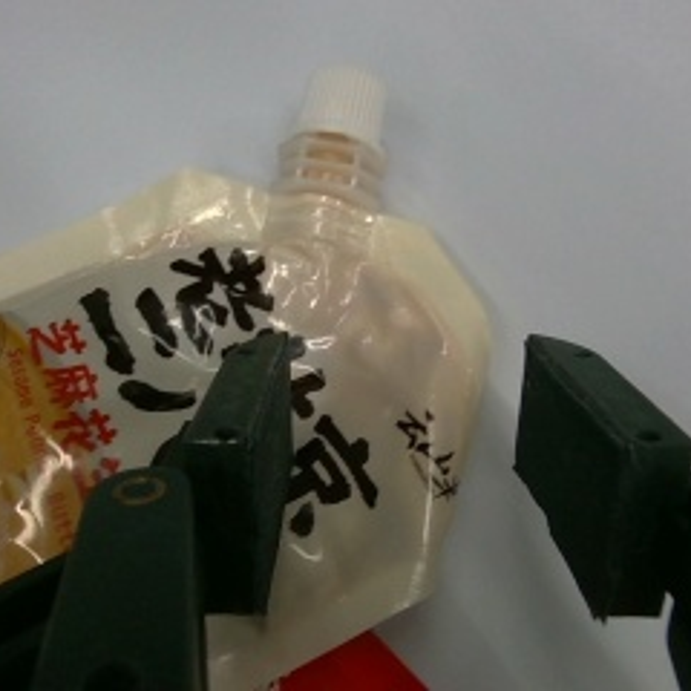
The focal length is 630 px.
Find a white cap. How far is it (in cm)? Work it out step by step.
Pixel: (344, 105)
Edge pixels: (306, 95), (382, 112)
Size in the image = sqrt((382 - 306)**2 + (112 - 95)**2) = 78 px
Actual size ~ 1.6 cm
Distance from the camera = focal length * actual size / size in the image = 630 * 1.6 / 78 = 12.9 cm
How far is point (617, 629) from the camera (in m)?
0.11
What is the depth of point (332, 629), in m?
0.09
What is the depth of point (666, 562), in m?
0.07
